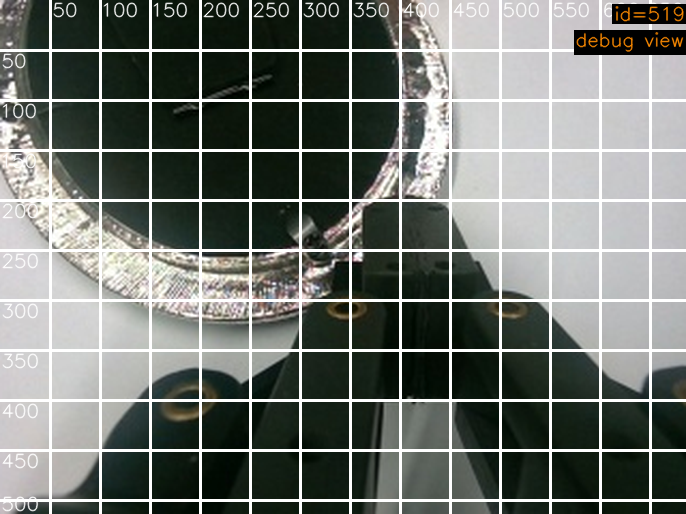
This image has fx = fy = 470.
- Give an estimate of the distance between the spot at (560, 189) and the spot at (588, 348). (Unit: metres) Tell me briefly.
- Just about 0.042 m.
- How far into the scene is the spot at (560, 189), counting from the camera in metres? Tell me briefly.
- Depth: 0.117 m.
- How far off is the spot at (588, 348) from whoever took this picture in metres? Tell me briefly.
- Around 0.100 m.
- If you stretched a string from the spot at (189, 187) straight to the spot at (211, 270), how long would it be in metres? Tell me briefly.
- Approximately 0.024 m.
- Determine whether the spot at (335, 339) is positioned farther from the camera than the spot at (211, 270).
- No
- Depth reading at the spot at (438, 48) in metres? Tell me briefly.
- Close to 0.132 m.
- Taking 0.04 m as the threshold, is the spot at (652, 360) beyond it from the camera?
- Yes
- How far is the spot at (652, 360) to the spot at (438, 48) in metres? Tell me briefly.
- Best guess: 0.099 m.
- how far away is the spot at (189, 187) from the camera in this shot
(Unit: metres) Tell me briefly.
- About 0.122 m.
